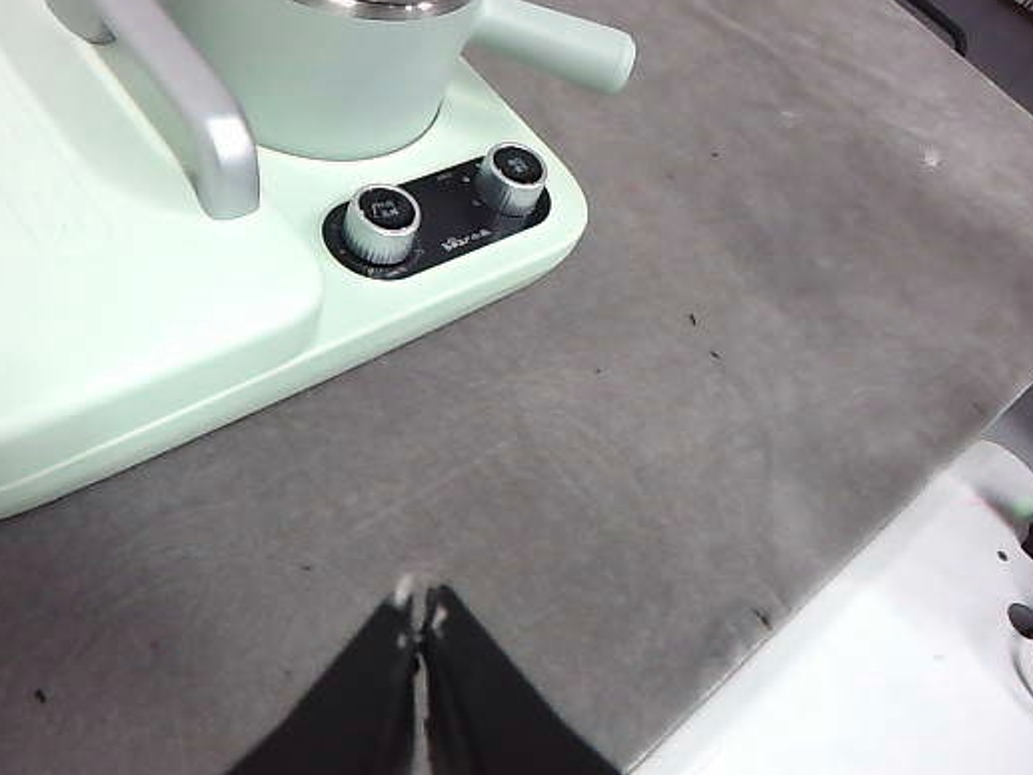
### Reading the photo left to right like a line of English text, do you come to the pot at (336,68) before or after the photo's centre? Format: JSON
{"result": "before"}

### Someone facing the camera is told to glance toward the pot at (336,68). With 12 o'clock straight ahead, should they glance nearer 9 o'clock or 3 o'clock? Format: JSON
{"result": "3 o'clock"}

